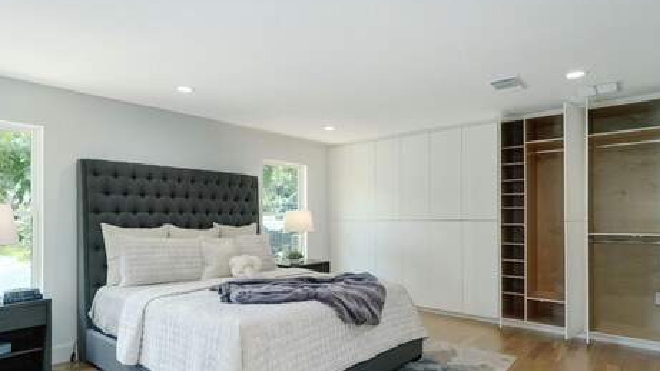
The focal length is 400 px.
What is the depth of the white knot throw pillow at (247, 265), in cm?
361.1
